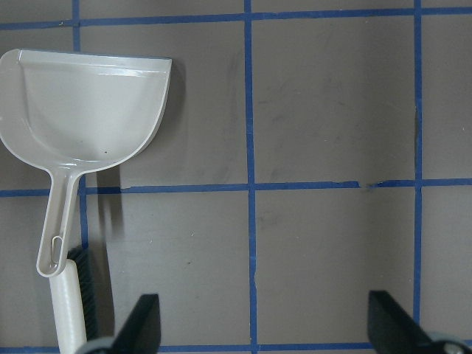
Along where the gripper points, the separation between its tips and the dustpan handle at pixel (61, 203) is 0.262 metres.
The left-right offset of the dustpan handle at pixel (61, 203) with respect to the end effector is 0.230 metres left.
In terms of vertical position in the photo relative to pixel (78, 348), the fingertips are further up.
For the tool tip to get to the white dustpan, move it 0.238 metres left, 0.117 metres up and 0.338 metres forward.
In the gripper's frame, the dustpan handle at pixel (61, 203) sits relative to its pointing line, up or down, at 0.002 metres up.
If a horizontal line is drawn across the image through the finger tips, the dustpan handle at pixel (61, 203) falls above it.
